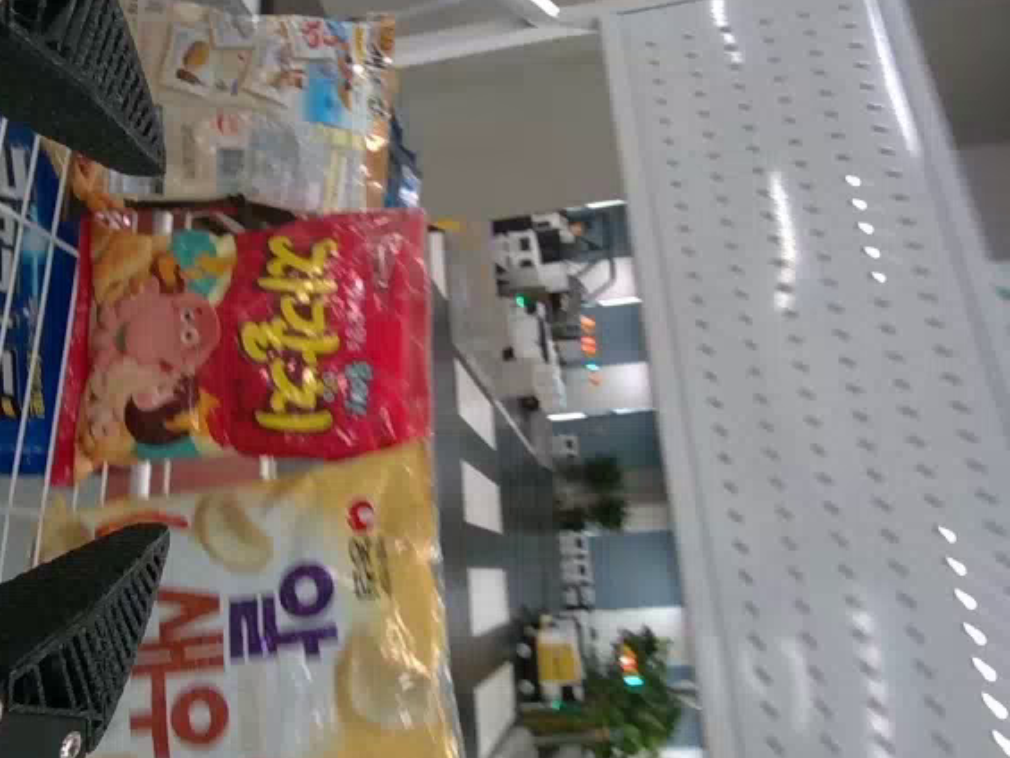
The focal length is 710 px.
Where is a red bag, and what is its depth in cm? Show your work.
Location: (277, 342)
Edge pixels: (70, 354), (427, 339)
Apparent size = √((427 − 70)² + (354 − 339)²) = 357 px
Physical size ≈ 21.3 cm
Depth = focal length × physical size / apparent size = 710 × 21.3 / 357 = 42.4 cm
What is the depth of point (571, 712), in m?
6.703
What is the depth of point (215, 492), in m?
0.384
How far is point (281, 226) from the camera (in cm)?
44.8
